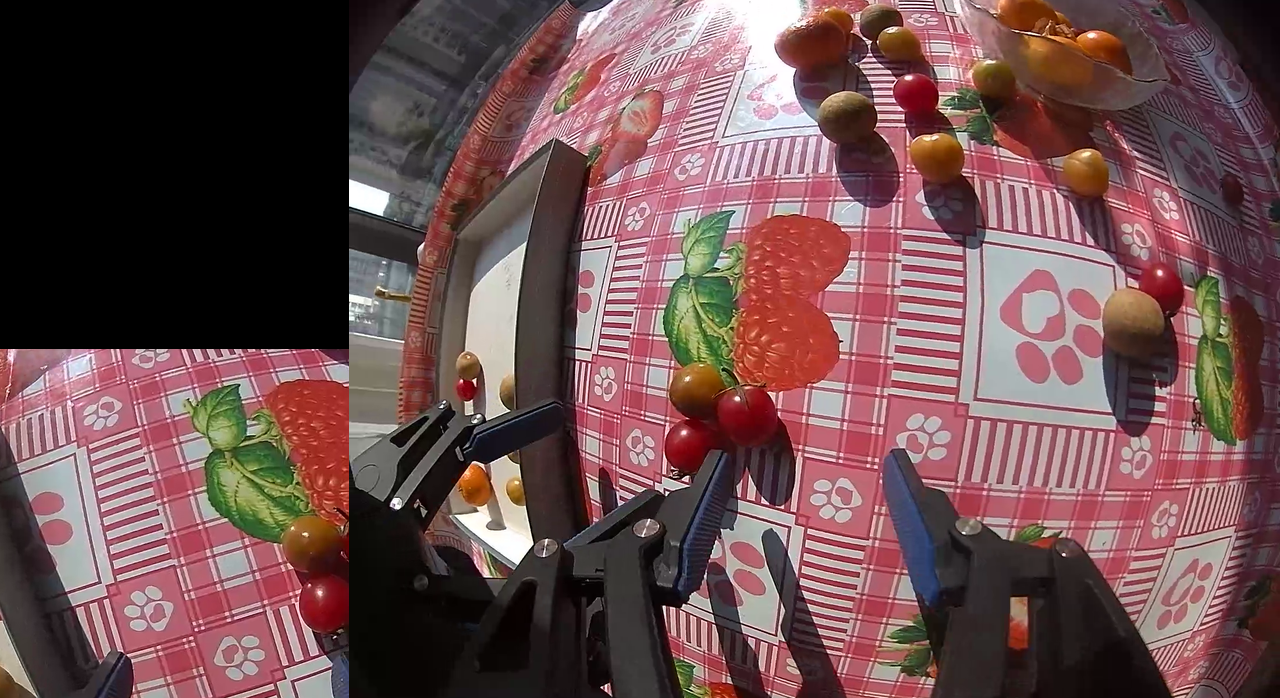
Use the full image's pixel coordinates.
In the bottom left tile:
**Question:** Checking: how far is point (78, 555) from my camera right now? I need it in cm. Round it.
**Answer:** 15

**Question:** How far away from the viewer does point (82, 567) sit? I need it in cm. Round it.
**Answer:** 15

**Question:** So how far is point (78, 555) from point (238, 556)? I need it in cm. Round it.
**Answer:** 7

**Question:** Say the depth of point (246, 358). I need it in cm. Round it.
**Answer:** 16

**Question:** Could you estimate how far point (269, 367) is from the camera? I need it in cm. Round it.
**Answer:** 16

**Question:** Distance from camera: which is greater, point (252, 355) or point (238, 556)?
**Answer:** point (252, 355)

